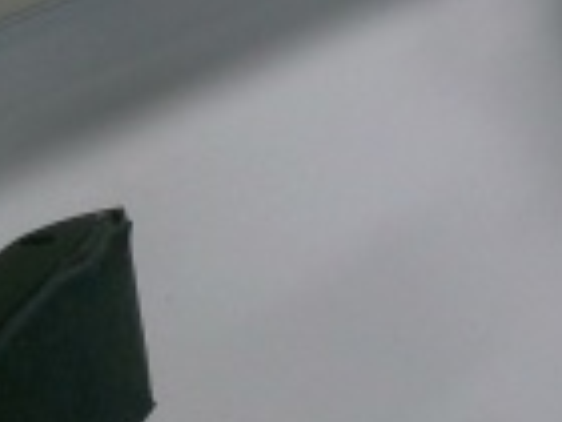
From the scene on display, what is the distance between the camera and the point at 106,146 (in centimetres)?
23.6

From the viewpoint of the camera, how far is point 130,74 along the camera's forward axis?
249 mm

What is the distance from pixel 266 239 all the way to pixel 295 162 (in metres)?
0.025

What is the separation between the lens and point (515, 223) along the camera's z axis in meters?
0.229

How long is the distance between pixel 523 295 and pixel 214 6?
0.122 metres

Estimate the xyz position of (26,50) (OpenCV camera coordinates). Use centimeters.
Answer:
(-6.7, -4.2, 25.1)

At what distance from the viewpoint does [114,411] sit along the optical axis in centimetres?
10.0

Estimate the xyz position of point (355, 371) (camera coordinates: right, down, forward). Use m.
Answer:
(0.018, 0.038, 0.206)

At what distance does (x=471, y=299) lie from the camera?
217 millimetres

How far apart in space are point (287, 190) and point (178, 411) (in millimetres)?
65

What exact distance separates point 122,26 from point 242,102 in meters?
0.042

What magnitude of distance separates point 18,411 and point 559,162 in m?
0.192

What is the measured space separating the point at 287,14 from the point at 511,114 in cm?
7.2

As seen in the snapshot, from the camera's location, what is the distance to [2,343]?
0.080 meters

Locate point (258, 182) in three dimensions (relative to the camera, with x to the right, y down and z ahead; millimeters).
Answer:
(-5, -7, 232)

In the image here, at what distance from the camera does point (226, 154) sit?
236mm

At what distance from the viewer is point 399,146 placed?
24.1 cm

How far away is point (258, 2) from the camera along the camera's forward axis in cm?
26.5
